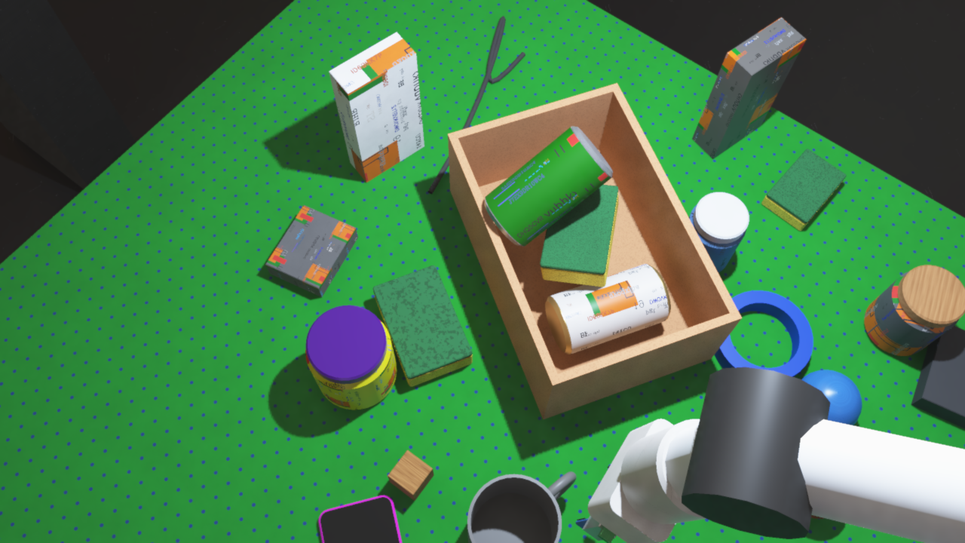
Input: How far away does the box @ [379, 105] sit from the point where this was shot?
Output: Around 93.8cm.
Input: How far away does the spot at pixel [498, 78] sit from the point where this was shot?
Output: Around 110.6cm.
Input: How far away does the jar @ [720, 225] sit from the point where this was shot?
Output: Around 91.7cm.
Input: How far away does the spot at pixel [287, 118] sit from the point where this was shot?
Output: Around 108.3cm.
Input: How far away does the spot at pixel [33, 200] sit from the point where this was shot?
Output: Around 204.3cm.
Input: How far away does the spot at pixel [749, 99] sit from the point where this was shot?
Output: Around 97.1cm.
